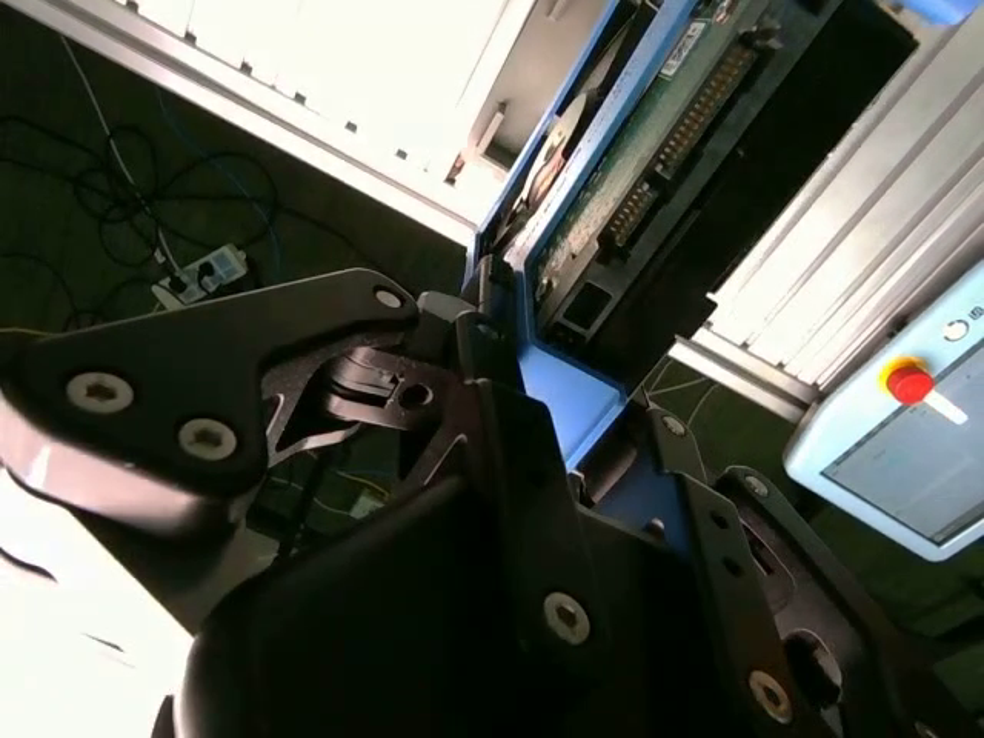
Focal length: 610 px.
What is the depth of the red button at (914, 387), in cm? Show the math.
True span ≈ 3.1 cm
Edges: (895, 369), (925, 398)
Span in pixels = √((925 - 895)² + (398 - 369)²) = 42 px
Distance from the camera = focal length × true span / span in pixels = 610 × 3.1 / 42 = 45.0 cm
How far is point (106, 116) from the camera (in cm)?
121.7
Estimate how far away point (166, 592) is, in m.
0.063
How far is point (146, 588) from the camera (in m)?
0.062
